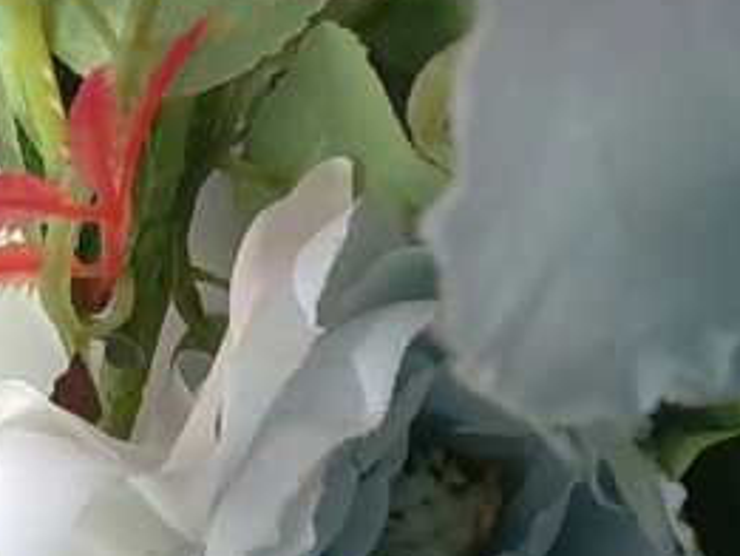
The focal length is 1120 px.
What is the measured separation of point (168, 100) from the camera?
0.086 meters

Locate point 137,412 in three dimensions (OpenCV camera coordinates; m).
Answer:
(-0.020, 0.012, 0.095)

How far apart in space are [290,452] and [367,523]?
11 millimetres

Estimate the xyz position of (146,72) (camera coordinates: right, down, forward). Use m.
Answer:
(-0.017, -0.015, 0.084)

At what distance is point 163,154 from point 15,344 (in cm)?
2.4

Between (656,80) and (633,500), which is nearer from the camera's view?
(656,80)

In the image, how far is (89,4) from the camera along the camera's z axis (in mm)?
85

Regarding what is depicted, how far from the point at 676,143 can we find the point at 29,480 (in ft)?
0.190

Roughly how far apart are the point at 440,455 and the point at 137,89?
36 millimetres

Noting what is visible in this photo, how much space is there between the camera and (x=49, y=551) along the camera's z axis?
83 mm

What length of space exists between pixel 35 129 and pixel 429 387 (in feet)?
0.126

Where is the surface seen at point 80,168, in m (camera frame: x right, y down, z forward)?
(-0.022, -0.008, 0.087)

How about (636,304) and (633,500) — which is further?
(633,500)

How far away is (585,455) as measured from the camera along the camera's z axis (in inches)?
3.04

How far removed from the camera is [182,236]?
0.093 m

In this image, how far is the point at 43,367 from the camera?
0.099 m

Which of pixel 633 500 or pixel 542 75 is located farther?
pixel 633 500

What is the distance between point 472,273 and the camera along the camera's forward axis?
50mm

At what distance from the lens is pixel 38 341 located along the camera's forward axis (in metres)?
0.099

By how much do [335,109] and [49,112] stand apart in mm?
23

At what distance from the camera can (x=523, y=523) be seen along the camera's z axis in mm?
83
